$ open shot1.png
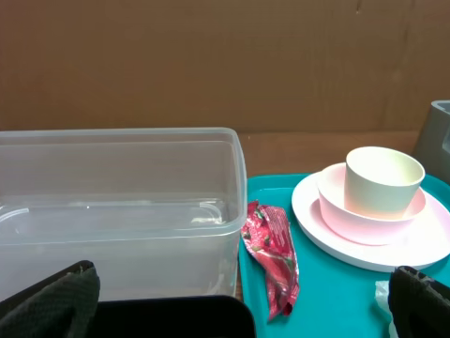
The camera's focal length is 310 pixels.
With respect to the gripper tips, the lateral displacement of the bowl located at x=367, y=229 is 124mm right.
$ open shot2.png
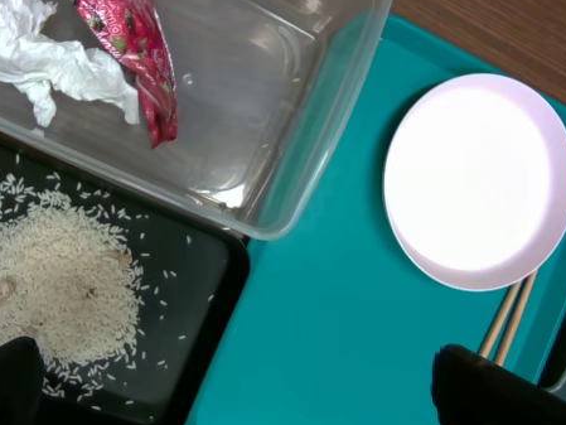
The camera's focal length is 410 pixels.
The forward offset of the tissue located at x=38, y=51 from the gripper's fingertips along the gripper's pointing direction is 219mm.
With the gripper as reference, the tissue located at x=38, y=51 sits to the left.
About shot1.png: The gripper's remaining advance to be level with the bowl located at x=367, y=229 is 181mm.
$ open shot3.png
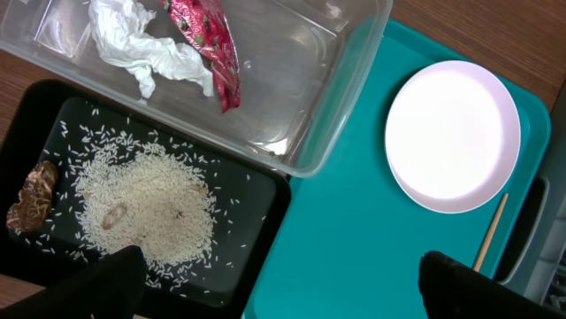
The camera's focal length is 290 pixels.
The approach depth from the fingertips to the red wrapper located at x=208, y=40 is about 239mm.
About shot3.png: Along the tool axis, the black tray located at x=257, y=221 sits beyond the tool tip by 202mm.
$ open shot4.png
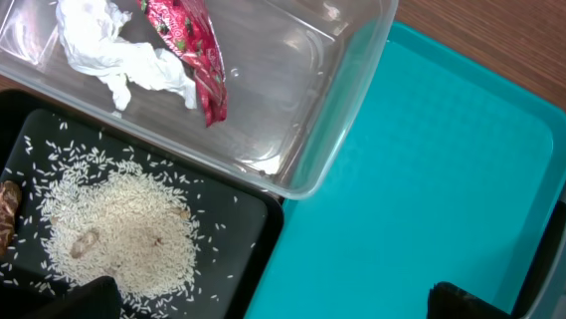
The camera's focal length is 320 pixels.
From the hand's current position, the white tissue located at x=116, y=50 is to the left.
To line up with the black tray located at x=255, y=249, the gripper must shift left.
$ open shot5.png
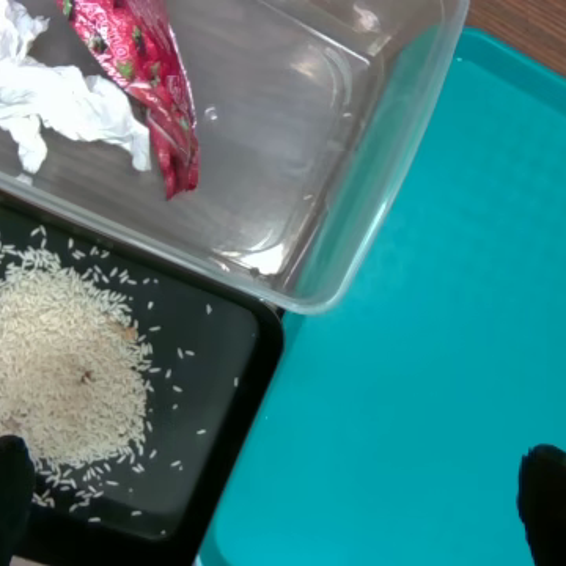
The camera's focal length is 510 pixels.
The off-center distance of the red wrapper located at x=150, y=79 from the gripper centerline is 72mm left.
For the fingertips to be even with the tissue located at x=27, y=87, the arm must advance 220mm.
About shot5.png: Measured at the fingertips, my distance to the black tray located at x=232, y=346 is 243mm.
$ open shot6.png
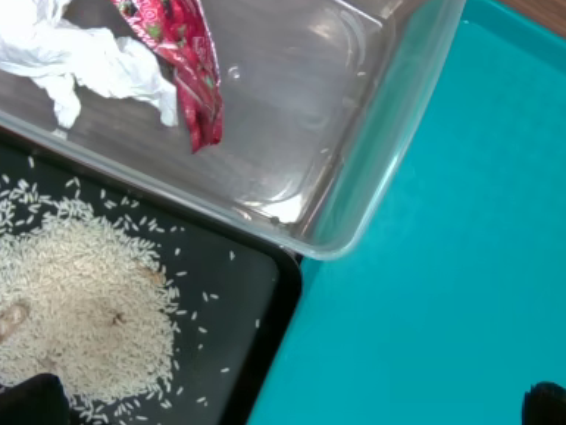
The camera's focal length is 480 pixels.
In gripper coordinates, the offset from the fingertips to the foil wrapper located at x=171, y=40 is 76mm left, 50mm up and 235mm forward.
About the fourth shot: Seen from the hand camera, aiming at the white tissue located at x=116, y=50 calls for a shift up.
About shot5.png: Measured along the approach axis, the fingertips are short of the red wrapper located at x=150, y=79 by 234mm.
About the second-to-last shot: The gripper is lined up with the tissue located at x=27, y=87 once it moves 135mm left and 48mm up.
